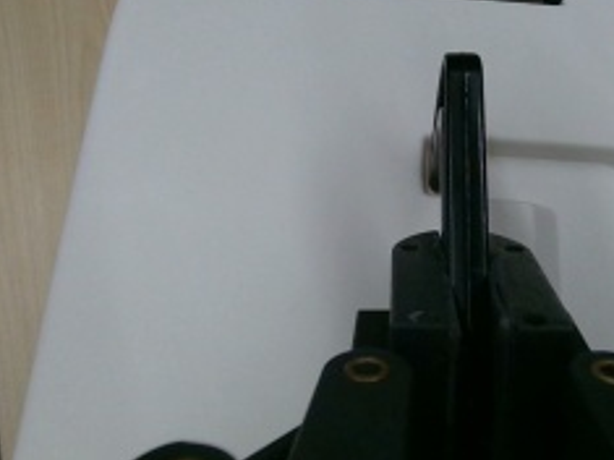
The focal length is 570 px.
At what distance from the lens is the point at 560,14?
0.478 ft

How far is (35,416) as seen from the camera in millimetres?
103

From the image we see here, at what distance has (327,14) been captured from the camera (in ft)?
0.462

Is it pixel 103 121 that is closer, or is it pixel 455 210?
pixel 455 210

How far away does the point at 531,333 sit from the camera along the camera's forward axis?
0.228 feet

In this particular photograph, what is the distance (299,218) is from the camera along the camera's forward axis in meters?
0.118

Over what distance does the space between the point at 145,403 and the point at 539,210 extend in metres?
0.092

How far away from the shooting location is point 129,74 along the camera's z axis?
0.433ft

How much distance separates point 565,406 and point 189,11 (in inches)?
4.67

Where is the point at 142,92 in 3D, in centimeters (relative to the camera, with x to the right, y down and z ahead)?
(-3.5, -3.0, 13.0)

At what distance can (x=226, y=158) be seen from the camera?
0.405 feet

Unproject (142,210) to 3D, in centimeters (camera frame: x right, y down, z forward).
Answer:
(-3.2, -0.4, 11.8)

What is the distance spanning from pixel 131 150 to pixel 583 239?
101 millimetres

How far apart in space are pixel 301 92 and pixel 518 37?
0.196 feet

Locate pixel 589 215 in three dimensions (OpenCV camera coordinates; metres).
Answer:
(0.067, -0.003, 0.126)

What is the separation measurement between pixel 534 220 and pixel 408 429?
8.1cm

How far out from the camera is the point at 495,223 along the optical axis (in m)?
0.124

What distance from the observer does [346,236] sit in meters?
0.117

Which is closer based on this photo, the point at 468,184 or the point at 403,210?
the point at 468,184

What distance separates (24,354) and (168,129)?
0.215 meters

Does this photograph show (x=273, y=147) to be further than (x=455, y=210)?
Yes
